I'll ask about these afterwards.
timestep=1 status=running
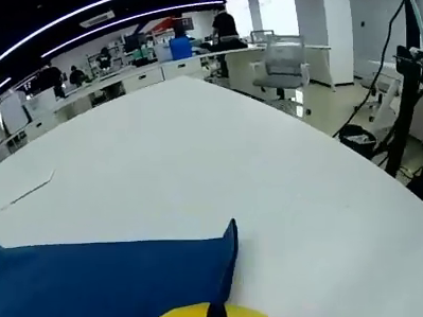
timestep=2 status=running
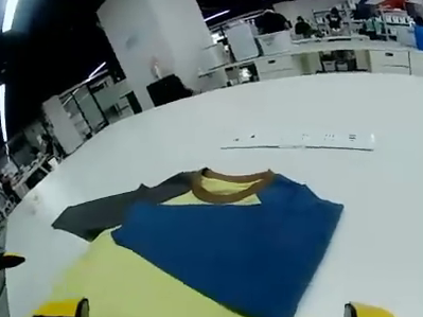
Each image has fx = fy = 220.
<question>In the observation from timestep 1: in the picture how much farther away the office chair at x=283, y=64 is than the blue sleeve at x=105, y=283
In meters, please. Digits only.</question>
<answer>2.10</answer>
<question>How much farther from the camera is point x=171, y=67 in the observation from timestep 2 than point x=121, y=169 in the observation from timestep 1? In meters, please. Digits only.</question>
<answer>2.22</answer>
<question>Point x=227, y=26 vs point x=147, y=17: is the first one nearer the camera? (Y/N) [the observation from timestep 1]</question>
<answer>Y.</answer>
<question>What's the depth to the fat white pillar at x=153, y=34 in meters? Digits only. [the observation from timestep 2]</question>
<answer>2.40</answer>
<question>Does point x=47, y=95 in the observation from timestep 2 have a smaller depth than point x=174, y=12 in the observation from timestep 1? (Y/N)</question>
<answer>Y.</answer>
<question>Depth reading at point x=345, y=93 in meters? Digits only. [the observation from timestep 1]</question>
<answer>2.97</answer>
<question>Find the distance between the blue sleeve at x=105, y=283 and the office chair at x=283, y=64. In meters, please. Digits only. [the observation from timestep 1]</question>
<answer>2.56</answer>
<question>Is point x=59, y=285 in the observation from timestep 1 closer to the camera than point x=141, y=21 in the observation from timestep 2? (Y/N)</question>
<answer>Y.</answer>
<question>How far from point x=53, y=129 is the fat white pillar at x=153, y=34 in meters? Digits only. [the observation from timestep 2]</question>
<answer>4.06</answer>
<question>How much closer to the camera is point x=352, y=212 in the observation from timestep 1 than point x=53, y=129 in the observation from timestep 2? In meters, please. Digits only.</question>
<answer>4.50</answer>
